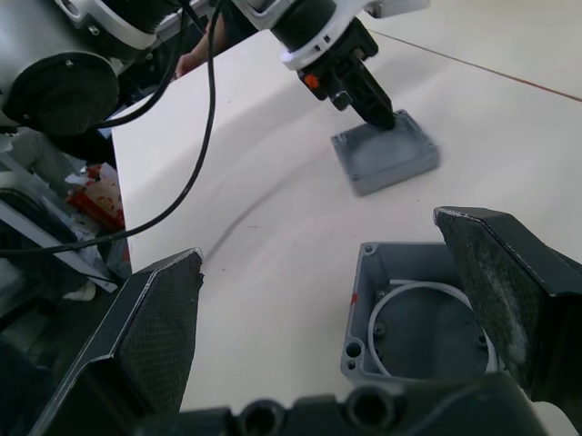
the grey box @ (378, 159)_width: 2.9 in
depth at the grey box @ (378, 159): 11.6 in
